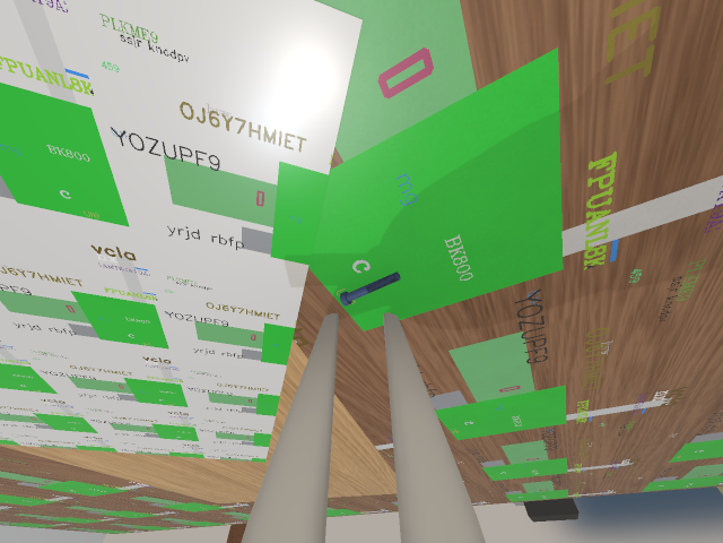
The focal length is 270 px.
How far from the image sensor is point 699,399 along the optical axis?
0.155 meters

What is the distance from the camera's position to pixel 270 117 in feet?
0.188

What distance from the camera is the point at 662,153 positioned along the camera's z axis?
0.207 ft

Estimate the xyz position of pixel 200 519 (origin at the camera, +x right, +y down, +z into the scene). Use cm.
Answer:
(-29.6, 45.7, 50.0)

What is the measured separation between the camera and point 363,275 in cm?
8.9

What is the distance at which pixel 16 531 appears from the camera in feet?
3.876

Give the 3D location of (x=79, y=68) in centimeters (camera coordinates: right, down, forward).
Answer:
(-5.4, -3.9, 5.2)

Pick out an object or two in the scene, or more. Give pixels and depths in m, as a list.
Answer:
- bolt (368, 287): 0.088 m

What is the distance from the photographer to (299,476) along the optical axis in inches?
2.42

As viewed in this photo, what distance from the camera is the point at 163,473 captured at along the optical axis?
264 millimetres

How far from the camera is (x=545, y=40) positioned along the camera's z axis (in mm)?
50
